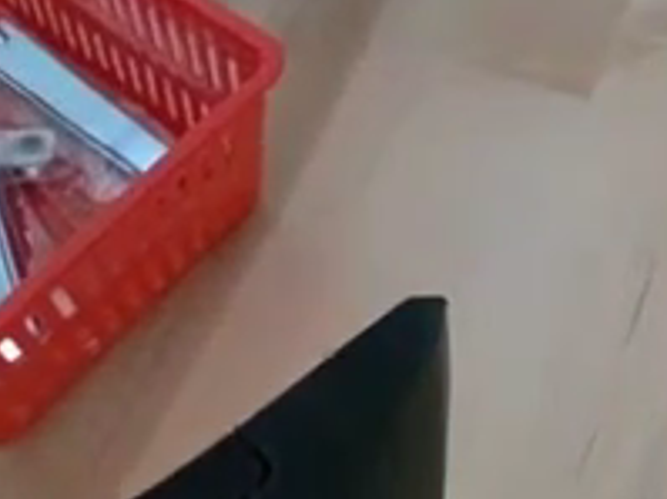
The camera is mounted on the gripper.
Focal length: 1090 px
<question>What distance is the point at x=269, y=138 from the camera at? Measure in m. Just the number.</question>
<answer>0.306</answer>
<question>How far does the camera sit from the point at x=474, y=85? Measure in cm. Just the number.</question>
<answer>30.5</answer>
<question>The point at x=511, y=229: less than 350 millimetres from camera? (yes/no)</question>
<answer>yes</answer>
